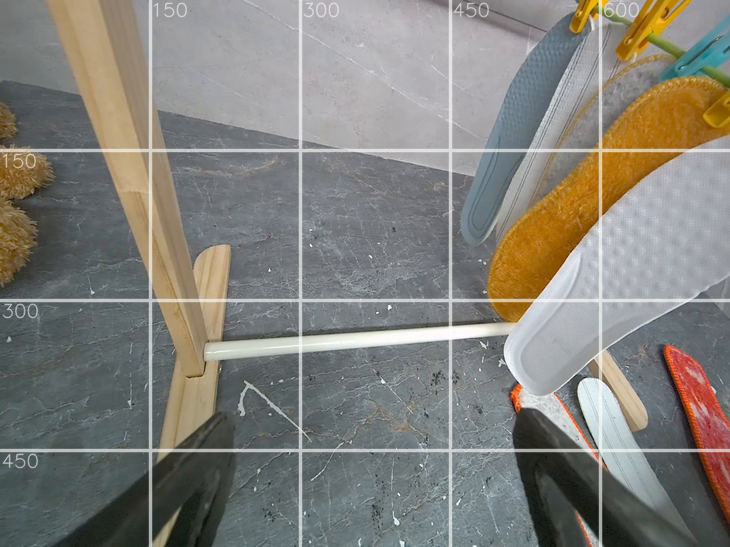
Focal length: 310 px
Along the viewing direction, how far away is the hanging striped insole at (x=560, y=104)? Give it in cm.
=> 25.8 cm.
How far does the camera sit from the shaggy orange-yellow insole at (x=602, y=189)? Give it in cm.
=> 22.8 cm.
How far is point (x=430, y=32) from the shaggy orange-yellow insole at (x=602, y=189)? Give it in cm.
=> 33.8 cm.
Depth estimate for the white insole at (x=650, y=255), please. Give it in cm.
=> 20.0 cm.
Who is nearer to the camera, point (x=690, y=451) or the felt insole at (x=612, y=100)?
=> The felt insole at (x=612, y=100).
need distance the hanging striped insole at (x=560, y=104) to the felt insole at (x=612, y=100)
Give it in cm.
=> 4.8 cm.
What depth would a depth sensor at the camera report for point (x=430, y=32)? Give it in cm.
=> 42.1 cm.
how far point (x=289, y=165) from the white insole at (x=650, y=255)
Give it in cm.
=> 41.3 cm.
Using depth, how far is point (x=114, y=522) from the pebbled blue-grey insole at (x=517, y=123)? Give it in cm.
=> 36.8 cm.
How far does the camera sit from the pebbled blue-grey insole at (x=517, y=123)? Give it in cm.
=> 30.4 cm.
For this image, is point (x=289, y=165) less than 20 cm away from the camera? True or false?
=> False.
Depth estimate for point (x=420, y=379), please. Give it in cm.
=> 29.5 cm.
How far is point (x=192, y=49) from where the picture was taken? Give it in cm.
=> 41.2 cm.
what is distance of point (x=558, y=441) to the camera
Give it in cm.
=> 7.3 cm.
